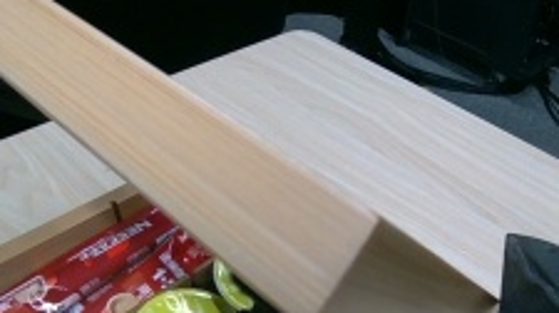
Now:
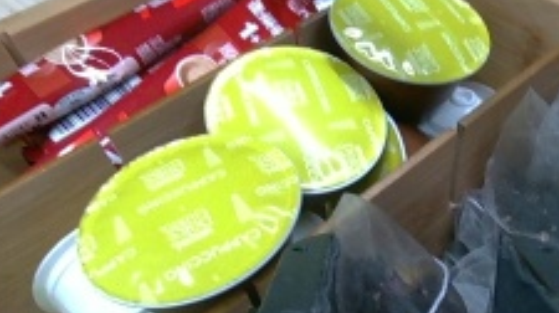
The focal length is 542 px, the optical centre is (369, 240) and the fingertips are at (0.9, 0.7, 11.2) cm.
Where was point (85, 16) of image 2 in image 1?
[41, 251]
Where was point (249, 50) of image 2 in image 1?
[159, 291]
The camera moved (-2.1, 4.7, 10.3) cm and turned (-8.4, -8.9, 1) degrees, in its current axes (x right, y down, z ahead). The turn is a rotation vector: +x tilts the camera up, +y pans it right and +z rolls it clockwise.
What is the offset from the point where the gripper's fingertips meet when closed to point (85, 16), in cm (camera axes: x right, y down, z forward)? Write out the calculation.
Match in image 1: (41, 251)
Lens distortion: small
With the camera's turn undone = (41, 251) rotated by (8.4, 8.9, -1) degrees = (145, 178)
Parallax in y = 178 - 16 = 162 px
Pixels from centre = 178 - 240 = -62 px
Depth = (focal length · move down - pixels from centre · move ahead) / parallax = (542 · 4.7 - (-62) · 10.3) / 162 = (2547.4 - (-638.6)) / 162 = 3186 / 162 = 19.7 cm
Right of the camera = (x - centre x) · depth / focal length = (85 - 369) · 19.7 / 542 = -10.3 cm
Down from the camera = (y - centre y) · depth / focal length = (16 - 240) · 19.7 / 542 = -8.1 cm
Offset = (right, down, depth) - fingertips = (-10.3, -8.1, 19.7) - (0.9, 0.7, 11.2) = (-11.2, -8.8, 8.5) cm
If I closed now, would that point be between the fingertips? no
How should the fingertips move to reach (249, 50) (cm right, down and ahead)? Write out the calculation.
Match in image 1: (159, 291)
Lens distortion: small
With the camera's turn undone = (159, 291) rotated by (8.4, 8.9, -1) degrees = (252, 213)
Parallax in y = 213 - 50 = 163 px
Pixels from centre = 213 - 240 = -27 px
Depth = (focal length · move down - pixels from centre · move ahead) / parallax = (542 · 4.7 - (-27) · 10.3) / 163 = (2547.4 - (-278.1)) / 163 = 2825.5 / 163 = 17.3 cm
Right of the camera = (x - centre x) · depth / focal length = (249 - 369) · 17.3 / 542 = -3.8 cm
Down from the camera = (y - centre y) · depth / focal length = (50 - 240) · 17.3 / 542 = -6.1 cm
Offset = (right, down, depth) - fingertips = (-3.8, -6.1, 17.3) - (0.9, 0.7, 11.2) = (-4.7, -6.8, 6.1) cm
If I closed now, would that point be between the fingertips? no
